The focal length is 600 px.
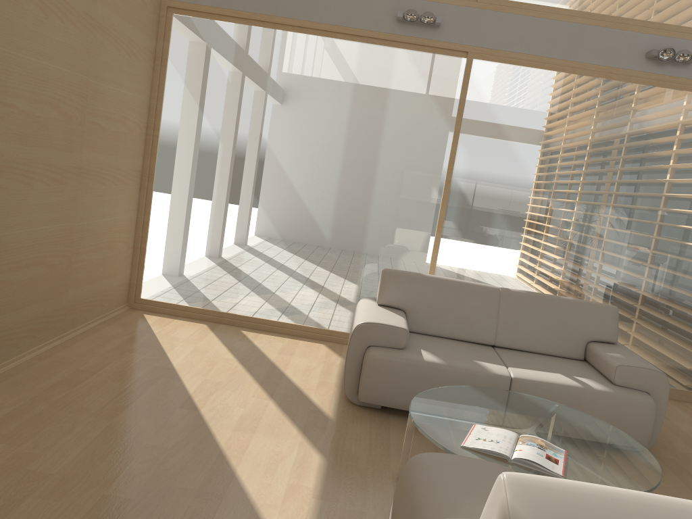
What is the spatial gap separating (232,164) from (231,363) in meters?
1.82

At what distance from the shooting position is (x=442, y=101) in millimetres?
5083

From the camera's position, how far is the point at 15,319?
368 centimetres

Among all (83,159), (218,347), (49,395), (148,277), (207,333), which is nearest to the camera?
(49,395)

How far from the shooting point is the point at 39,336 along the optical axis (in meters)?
3.99

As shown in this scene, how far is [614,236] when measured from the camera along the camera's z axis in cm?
513

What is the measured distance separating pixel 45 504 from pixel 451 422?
1802 mm

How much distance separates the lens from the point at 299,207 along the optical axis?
526 centimetres

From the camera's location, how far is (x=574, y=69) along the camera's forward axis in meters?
4.97

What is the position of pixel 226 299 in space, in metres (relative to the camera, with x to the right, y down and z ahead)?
(-1.07, 0.36, 5.40)

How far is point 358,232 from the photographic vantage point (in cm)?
526

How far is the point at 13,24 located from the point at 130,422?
7.27 ft

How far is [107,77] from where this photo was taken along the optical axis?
4.35 metres

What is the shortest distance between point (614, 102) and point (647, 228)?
3.61 ft

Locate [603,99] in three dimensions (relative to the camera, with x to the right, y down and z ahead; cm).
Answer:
(215, -134, 499)

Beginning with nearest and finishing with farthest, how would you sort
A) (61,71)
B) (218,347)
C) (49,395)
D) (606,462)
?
(606,462), (49,395), (61,71), (218,347)

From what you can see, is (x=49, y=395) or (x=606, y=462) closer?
(x=606, y=462)

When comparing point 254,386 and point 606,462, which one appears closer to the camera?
point 606,462

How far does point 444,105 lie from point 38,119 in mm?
3104

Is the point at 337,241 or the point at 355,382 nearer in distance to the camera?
the point at 355,382

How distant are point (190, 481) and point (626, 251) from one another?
13.4 ft

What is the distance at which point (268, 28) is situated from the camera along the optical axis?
5.08 metres

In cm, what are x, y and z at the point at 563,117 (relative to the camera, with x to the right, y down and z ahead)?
(183, -119, 502)
